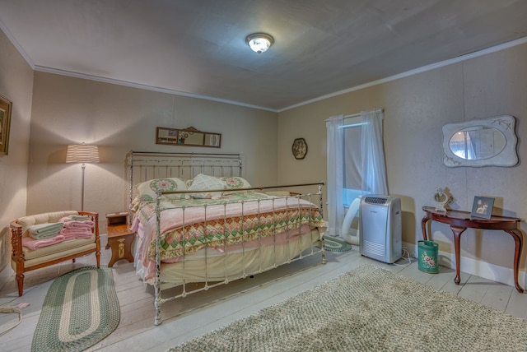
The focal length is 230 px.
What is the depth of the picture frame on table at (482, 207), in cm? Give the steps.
Edges: (484, 196), (480, 218)
Actual size: about 24.7 cm
Size in the image = sqrt((484 - 480)^2 + (218 - 196)^2) = 22 px
Distance from the camera = focal length * actual size / size in the image = 230 * 24.7 / 22 = 258.2 cm
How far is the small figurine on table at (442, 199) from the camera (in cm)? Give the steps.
Edges: (442, 187), (442, 212)
Actual size: about 31.4 cm
Size in the image = 212 - 187 = 25 px
Distance from the camera = focal length * actual size / size in the image = 230 * 31.4 / 25 = 288.9 cm
